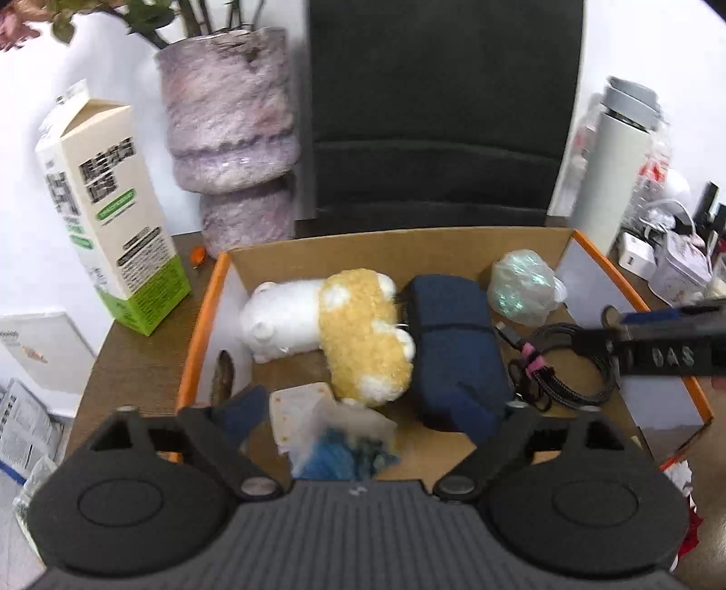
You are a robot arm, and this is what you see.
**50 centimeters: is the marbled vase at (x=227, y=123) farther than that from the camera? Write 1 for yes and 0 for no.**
0

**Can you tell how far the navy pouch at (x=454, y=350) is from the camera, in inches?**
8.8 inches

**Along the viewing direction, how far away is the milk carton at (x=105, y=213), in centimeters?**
20.0 centimeters

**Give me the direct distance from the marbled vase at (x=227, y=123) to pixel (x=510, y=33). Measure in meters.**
0.259 meters

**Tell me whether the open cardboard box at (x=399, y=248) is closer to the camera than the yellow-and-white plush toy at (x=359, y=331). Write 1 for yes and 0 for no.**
0

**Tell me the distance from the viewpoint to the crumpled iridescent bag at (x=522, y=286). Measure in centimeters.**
25.5 centimeters

